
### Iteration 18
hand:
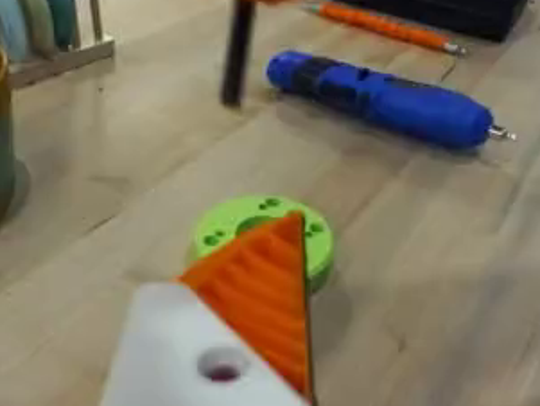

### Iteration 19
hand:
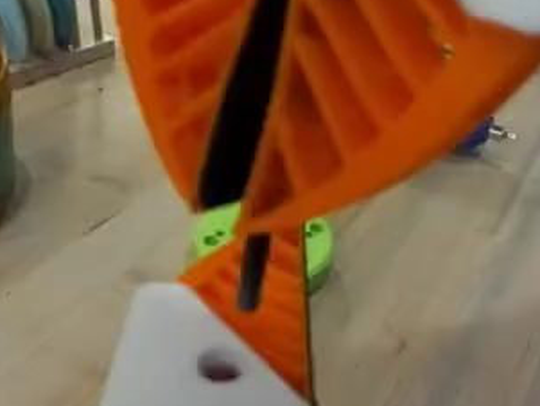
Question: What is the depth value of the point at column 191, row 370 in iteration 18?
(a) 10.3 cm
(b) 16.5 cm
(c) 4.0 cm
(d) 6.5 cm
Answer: a

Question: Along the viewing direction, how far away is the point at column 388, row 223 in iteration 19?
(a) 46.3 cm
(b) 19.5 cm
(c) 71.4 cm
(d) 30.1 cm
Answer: a

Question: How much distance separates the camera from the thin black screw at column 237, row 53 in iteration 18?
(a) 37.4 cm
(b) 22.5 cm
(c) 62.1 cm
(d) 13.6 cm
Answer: d

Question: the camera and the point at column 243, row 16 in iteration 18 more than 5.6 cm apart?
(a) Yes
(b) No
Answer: a

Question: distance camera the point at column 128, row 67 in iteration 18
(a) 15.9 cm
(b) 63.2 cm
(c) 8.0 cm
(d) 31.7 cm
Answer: b

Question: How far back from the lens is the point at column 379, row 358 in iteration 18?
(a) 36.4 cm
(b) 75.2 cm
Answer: a

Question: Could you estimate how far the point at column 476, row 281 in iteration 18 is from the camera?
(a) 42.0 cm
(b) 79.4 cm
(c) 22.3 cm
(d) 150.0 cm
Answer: a

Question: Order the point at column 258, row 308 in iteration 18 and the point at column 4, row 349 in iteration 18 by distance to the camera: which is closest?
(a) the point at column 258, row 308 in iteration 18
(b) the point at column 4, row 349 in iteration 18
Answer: a

